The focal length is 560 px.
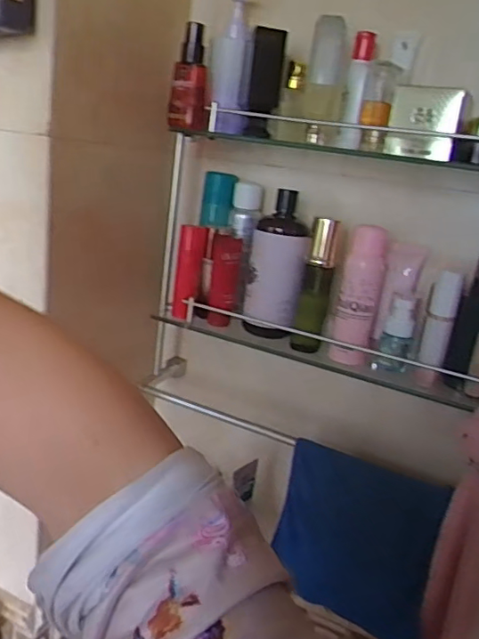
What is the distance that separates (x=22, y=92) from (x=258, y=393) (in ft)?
1.595

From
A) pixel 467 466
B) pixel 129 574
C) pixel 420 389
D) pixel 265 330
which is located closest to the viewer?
pixel 129 574

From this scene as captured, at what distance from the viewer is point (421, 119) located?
59.5cm

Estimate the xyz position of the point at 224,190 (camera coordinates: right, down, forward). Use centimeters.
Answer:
(-2.0, -17.5, 75.5)

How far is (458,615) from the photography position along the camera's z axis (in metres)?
0.683

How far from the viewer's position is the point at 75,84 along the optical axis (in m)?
0.628

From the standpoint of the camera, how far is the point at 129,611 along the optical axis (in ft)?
0.772

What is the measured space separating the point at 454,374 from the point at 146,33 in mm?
518

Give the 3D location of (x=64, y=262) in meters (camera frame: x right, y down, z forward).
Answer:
(-0.221, -0.073, 0.707)

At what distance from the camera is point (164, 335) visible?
79.8 cm

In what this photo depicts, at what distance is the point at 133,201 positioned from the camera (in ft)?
2.358

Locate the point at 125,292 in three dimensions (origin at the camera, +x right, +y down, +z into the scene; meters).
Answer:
(-0.153, -0.036, 0.749)

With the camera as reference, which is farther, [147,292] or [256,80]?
[147,292]

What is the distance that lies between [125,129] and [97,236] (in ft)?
0.443

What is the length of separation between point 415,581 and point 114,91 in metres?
0.678

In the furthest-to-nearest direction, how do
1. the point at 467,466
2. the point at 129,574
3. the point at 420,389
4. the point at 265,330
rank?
the point at 265,330, the point at 420,389, the point at 467,466, the point at 129,574

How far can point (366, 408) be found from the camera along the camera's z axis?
0.664 metres

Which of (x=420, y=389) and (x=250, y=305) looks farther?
(x=250, y=305)

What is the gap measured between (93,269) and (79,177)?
0.116 metres

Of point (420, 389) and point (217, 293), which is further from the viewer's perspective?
point (217, 293)

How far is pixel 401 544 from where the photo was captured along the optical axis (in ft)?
2.172

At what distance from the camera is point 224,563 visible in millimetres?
242

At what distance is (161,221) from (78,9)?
0.264 metres
